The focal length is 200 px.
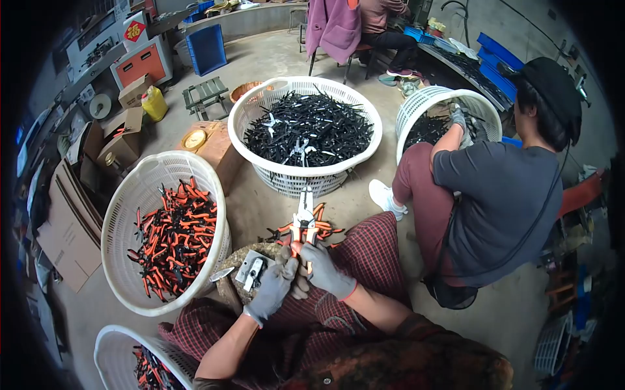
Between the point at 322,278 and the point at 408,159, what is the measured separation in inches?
19.28

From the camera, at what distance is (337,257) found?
1.705 ft

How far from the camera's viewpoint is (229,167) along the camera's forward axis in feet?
2.930

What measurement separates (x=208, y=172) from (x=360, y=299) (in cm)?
61.6

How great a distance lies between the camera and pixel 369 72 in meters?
1.630

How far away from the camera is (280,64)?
1.644 meters

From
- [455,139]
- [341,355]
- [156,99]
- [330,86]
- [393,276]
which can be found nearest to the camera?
[341,355]

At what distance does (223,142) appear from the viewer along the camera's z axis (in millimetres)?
822

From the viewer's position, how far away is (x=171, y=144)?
3.468ft

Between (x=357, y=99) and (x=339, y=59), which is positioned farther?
(x=339, y=59)

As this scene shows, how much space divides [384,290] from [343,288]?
17.5 cm

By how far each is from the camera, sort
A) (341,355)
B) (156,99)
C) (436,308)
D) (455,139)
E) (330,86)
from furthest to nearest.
(156,99) > (330,86) > (436,308) > (455,139) > (341,355)

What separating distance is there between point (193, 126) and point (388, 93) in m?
1.544

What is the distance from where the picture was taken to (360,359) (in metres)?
0.232

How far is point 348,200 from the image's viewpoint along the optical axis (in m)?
1.003

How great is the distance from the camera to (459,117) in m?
0.528

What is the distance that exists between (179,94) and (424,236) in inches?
88.35

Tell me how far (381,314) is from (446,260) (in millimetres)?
329

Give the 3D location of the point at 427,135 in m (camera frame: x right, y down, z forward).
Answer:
(0.625, -0.387, 0.986)

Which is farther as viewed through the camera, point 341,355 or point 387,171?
point 387,171

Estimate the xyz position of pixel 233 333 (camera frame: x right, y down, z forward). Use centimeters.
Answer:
(-15.0, 23.1, 27.6)

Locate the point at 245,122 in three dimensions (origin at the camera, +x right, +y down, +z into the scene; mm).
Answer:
(-356, -393, 879)

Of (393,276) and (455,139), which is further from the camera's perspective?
(455,139)
